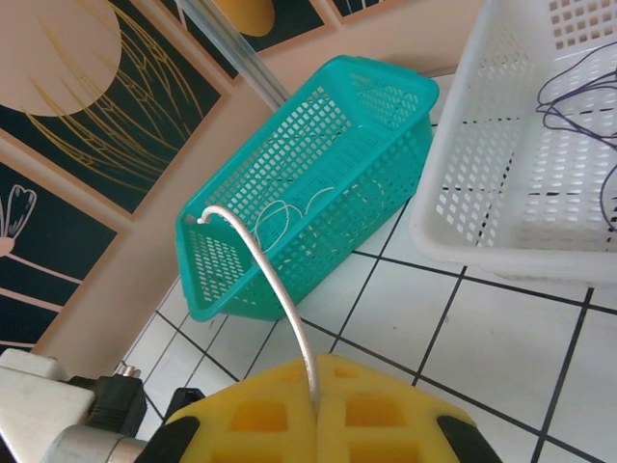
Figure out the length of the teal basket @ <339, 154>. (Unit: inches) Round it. 14 in
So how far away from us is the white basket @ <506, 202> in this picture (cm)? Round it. 36 cm
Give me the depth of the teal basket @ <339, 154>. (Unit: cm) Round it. 59 cm
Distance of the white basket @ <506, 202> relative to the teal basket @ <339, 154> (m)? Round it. 0.28 m
